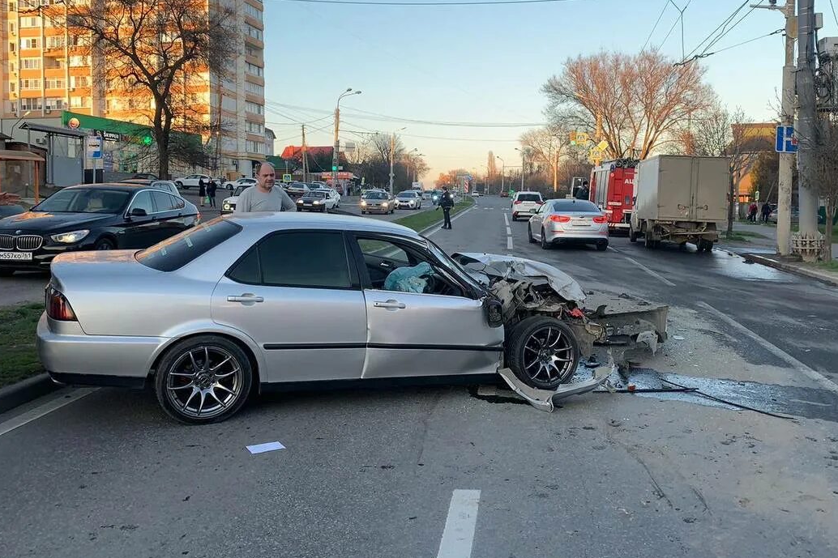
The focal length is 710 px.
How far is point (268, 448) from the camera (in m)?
4.625
